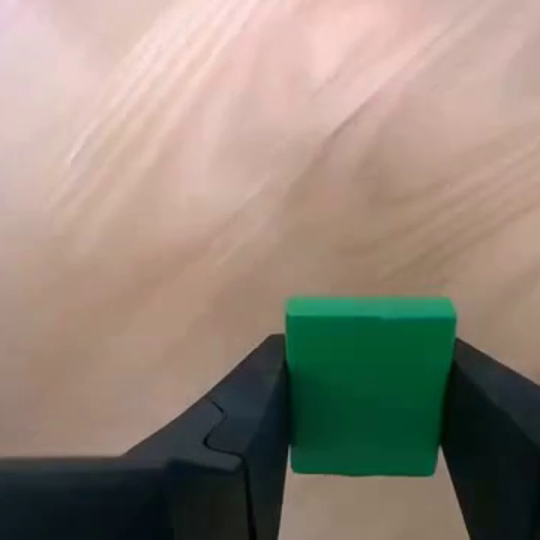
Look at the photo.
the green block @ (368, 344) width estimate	3cm
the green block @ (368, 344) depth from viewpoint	8cm
